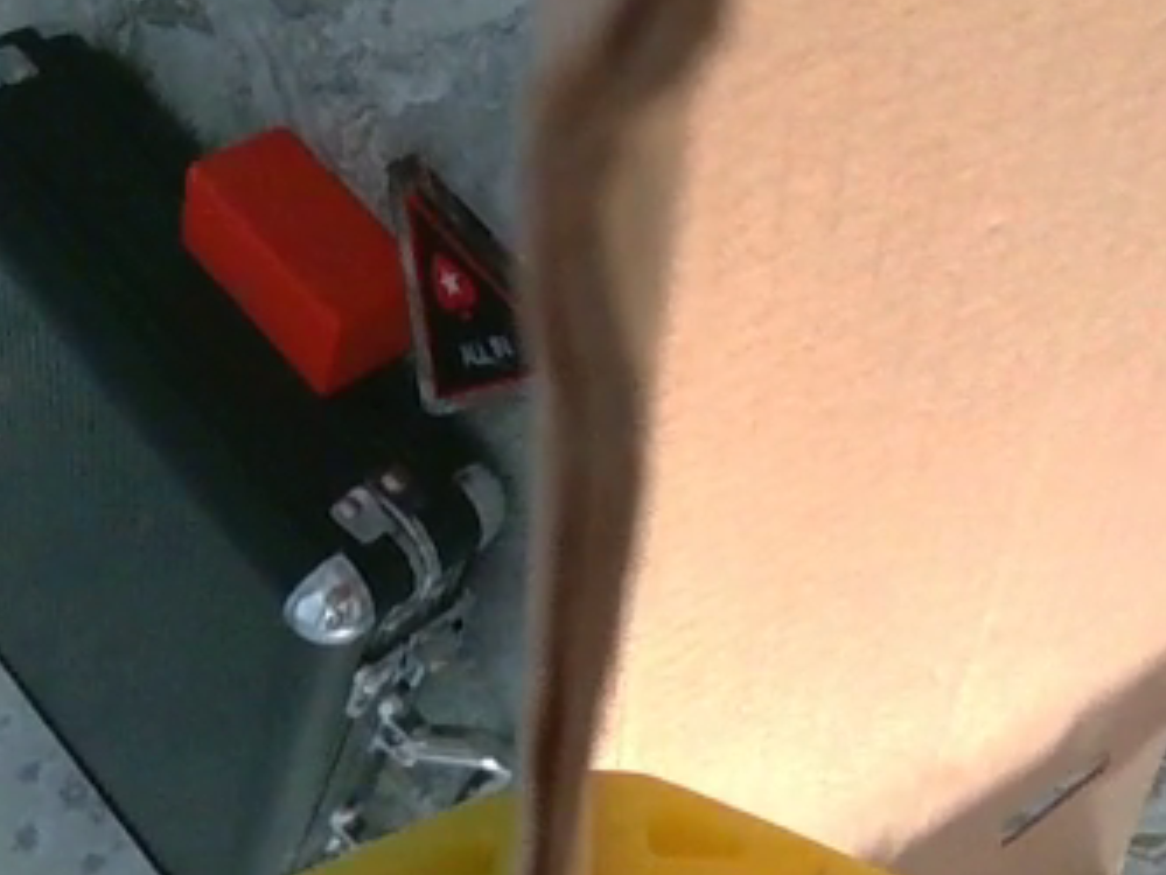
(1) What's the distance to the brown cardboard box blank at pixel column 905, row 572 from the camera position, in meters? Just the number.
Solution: 0.133
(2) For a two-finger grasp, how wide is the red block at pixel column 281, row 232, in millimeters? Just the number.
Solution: 38
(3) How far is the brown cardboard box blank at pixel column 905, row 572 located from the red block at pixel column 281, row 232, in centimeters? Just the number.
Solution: 22.6
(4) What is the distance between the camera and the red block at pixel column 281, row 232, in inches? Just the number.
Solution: 13.0
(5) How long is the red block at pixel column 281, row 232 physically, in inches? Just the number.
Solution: 2.7
